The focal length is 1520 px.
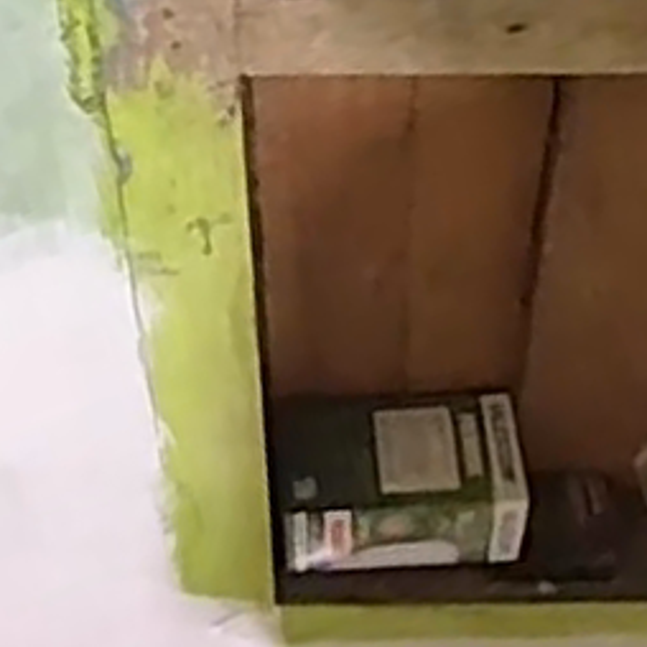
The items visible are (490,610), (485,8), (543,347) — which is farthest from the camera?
(490,610)

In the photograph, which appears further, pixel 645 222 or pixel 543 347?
pixel 543 347

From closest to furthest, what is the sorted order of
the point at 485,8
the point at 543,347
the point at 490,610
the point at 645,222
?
1. the point at 485,8
2. the point at 645,222
3. the point at 543,347
4. the point at 490,610

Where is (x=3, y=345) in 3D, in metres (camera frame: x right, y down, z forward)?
(-0.172, 0.011, 0.820)

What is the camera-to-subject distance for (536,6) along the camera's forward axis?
0.62 metres

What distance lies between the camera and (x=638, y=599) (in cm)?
108.3

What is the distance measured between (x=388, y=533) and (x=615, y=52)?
0.45 meters

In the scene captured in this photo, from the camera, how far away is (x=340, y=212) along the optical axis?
34.91 inches

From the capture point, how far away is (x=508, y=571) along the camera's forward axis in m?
1.08

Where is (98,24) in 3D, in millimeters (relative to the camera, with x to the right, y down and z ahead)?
(-93, -123, 618)

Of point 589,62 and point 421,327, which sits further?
point 421,327

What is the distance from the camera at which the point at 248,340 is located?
807 millimetres

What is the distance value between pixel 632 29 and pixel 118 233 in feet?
0.85

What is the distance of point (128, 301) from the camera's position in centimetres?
77.9

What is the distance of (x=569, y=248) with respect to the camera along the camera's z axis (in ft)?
2.92

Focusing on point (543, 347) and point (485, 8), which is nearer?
point (485, 8)

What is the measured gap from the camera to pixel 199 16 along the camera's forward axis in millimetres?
615

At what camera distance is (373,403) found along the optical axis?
1012 millimetres

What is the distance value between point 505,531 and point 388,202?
0.25 metres

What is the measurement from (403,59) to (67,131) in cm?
15.4

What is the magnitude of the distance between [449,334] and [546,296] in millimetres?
79

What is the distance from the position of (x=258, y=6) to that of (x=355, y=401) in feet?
1.43

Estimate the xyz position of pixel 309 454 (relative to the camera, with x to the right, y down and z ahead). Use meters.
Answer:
(-0.009, 0.083, 0.989)
